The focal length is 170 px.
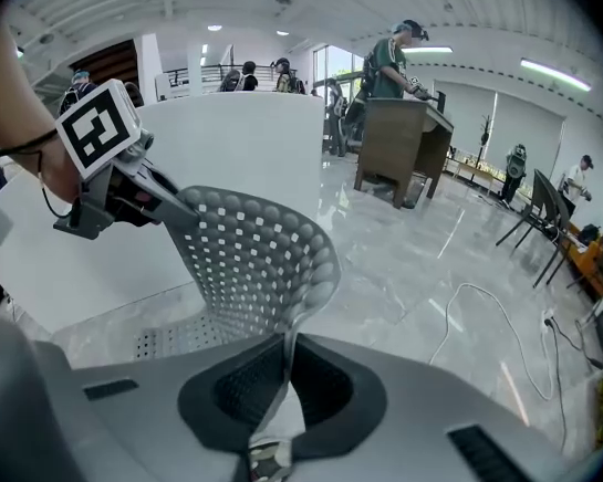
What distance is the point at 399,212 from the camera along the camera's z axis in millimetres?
1127

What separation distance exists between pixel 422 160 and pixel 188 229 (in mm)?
2016

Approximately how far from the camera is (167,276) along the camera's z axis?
0.485 m

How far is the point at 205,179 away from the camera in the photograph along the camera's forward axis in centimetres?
41.4

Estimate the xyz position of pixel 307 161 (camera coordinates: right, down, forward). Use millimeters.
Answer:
(22, -282, 567)

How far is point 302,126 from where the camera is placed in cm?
48.6

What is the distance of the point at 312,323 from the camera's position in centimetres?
45.4

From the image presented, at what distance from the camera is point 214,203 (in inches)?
7.09

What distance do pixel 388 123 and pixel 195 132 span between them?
1221 millimetres

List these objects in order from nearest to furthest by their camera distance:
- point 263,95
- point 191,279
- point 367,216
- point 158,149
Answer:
point 158,149 < point 263,95 < point 191,279 < point 367,216

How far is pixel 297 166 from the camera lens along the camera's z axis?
55.5 centimetres

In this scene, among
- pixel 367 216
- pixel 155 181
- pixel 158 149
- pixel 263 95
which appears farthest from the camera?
pixel 367 216

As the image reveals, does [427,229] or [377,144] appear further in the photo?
[377,144]

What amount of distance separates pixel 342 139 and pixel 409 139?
2.952 metres

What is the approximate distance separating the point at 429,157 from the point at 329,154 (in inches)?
103.38

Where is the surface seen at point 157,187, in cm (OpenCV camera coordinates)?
(-16.3, -6.4, 14.8)

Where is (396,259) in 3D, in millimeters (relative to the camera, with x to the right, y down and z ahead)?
(432, 79, 707)

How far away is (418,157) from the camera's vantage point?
1.447 meters

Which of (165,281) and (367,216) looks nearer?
(165,281)

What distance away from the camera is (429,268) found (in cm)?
66.4

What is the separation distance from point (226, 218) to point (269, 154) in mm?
390

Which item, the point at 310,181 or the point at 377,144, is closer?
the point at 310,181

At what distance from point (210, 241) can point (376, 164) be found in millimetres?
1361
